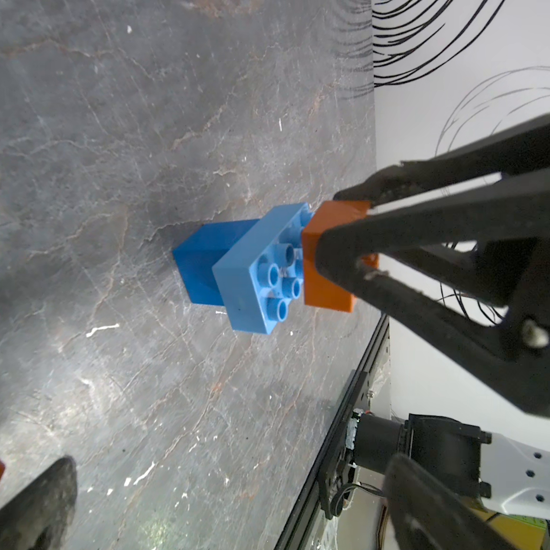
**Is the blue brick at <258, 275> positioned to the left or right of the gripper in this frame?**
right

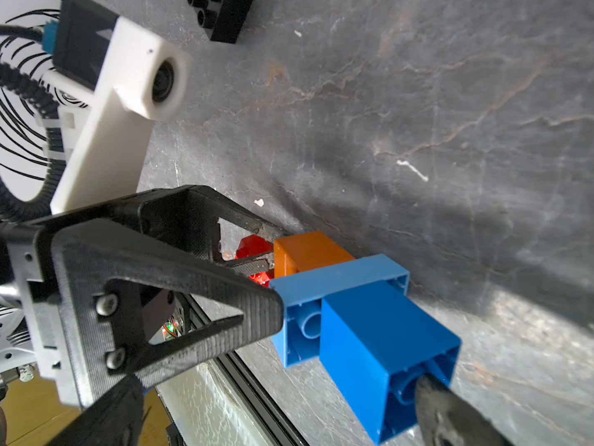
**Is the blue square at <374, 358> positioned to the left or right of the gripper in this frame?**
right

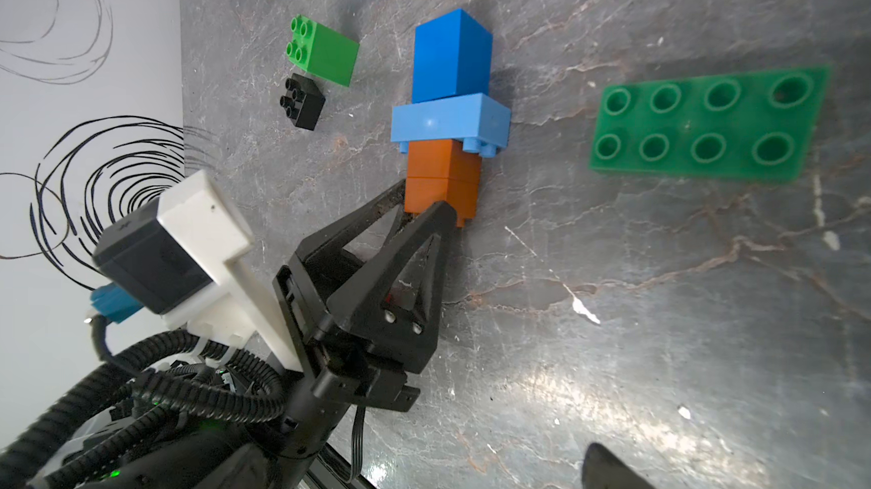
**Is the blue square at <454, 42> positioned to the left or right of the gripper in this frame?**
right

